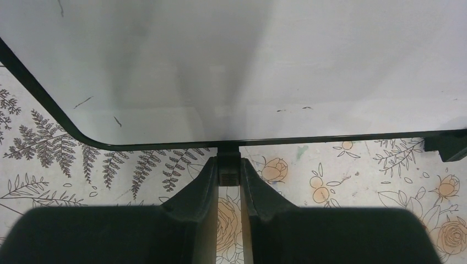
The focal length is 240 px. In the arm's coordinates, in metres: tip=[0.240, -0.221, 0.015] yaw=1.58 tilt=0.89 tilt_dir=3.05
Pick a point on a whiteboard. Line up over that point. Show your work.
Whiteboard: at (162, 71)
Spot straight below the gripper: (231, 164)
Gap right in the image ≈ -0.034 m
Gap up in the image ≈ 0.042 m
Image right, in the arm's axes = (cos(yaw), sin(yaw)) = (cos(1.58), sin(1.58)) = (-0.009, 1.000)
Image up, in the arm's axes = (-sin(yaw), cos(yaw)) = (-1.000, -0.009)
Move = gap right × image right + gap up × image up = -0.034 × (-0.009, 1.000) + 0.042 × (-1.000, -0.009) = (-0.042, -0.034) m
Target = tip + move = (0.240, -0.221) + (-0.042, -0.034) = (0.198, -0.255) m
Length of the move = √((-0.042)² + (-0.034)²) = 0.054 m
Lined up before the move (within 0.02 m)? 0.054 ≥ 0.02, so no
